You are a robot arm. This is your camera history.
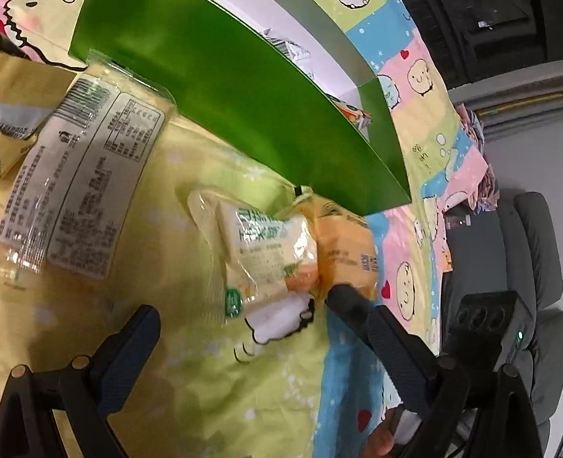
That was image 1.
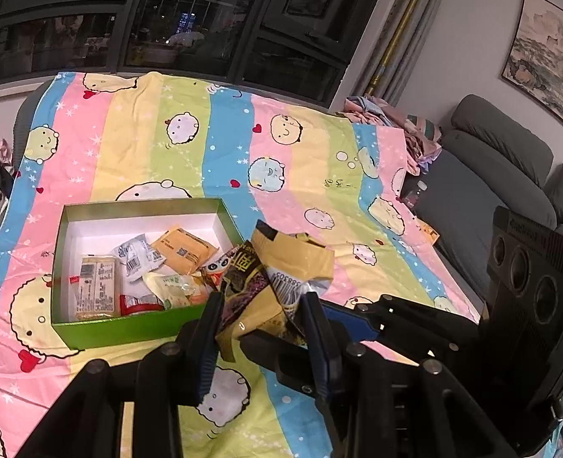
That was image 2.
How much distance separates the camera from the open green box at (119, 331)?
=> 0.226 m.
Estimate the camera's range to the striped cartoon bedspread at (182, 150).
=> 0.531 m.
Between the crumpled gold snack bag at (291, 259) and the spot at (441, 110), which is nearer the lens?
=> The crumpled gold snack bag at (291, 259).
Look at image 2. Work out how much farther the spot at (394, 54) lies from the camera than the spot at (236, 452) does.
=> 0.904 m.
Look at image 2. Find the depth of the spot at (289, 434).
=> 0.237 m.
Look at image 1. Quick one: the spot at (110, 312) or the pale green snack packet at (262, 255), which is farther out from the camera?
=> The pale green snack packet at (262, 255).
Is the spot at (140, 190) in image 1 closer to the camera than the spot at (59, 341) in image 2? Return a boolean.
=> True
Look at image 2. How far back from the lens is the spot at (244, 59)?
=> 1.035 m.
